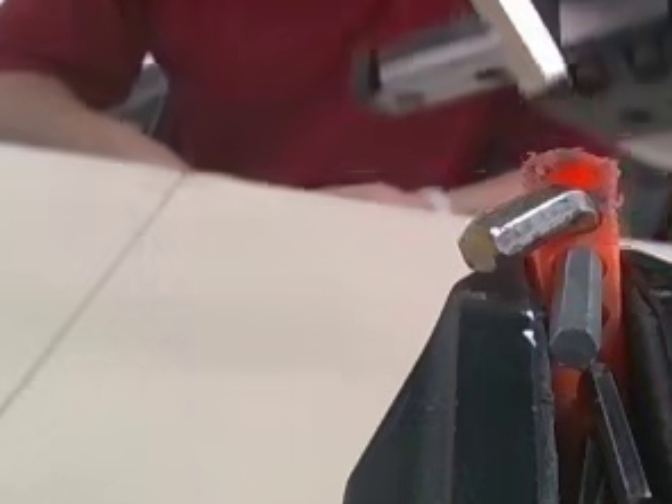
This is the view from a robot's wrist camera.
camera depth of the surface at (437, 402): 0.070 m
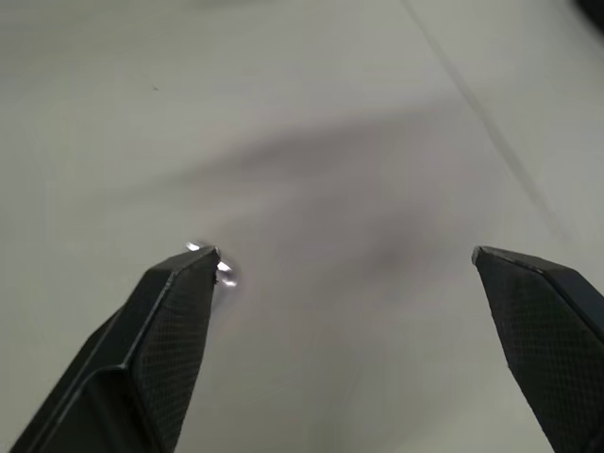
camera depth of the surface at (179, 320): 0.073 m
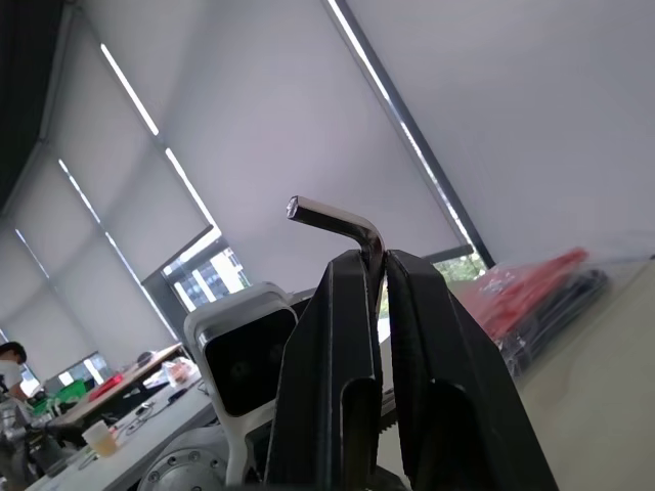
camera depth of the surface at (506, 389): 0.061 m
